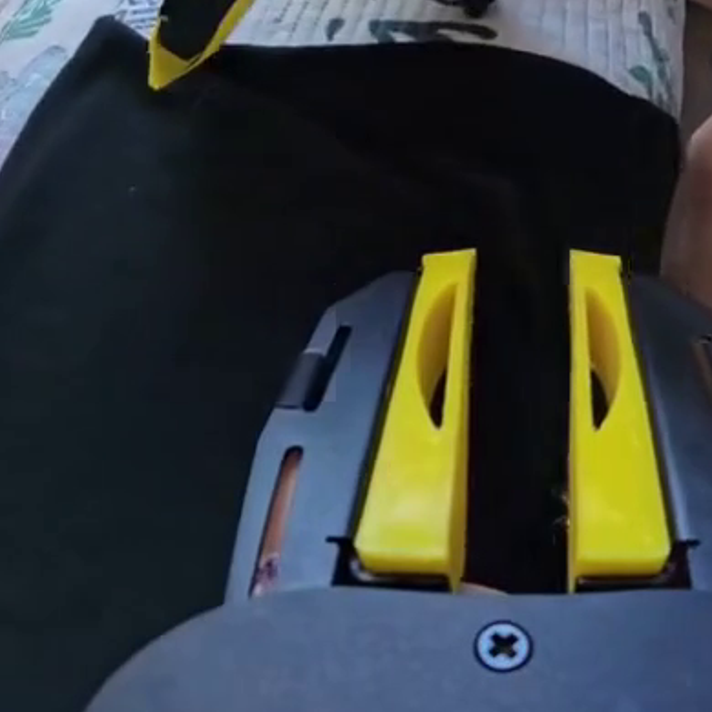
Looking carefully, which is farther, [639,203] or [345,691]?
[639,203]

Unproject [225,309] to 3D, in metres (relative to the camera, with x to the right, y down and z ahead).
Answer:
(-0.061, -0.020, 0.241)

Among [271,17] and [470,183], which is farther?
[271,17]

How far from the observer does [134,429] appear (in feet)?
0.794

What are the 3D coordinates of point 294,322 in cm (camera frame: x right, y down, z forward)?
(-2.7, -1.4, 22.7)

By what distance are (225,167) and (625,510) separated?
0.260 metres

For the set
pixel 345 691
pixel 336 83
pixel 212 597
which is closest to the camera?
pixel 345 691

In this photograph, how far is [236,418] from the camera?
0.223 metres

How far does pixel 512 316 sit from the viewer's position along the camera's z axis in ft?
0.683

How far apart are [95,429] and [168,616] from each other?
94 mm

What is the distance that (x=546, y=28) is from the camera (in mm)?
248

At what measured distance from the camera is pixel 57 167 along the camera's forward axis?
12.51 inches

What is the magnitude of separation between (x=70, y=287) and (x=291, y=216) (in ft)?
0.476

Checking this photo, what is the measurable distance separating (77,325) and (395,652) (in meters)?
0.274

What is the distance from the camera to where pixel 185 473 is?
8.86 inches

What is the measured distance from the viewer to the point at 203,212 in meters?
0.263

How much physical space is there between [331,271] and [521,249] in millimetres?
85

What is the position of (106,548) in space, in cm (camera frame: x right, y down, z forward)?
(-12.1, 9.2, 23.1)

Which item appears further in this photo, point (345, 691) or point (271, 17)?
point (271, 17)

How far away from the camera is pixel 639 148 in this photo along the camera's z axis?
0.746 feet

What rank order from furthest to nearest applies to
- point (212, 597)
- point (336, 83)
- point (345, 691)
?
point (336, 83) > point (212, 597) > point (345, 691)

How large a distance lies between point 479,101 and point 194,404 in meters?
0.201

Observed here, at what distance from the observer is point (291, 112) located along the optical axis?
262 mm
